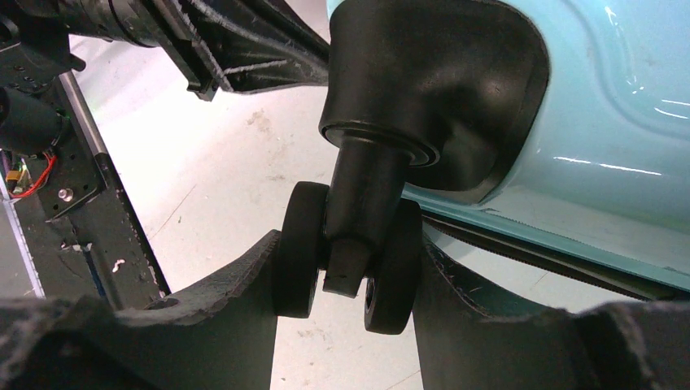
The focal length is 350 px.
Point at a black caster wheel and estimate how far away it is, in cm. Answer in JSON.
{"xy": [297, 244], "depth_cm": 11.7}
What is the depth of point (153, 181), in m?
0.370
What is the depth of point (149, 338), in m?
0.047
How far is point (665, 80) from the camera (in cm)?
9.5
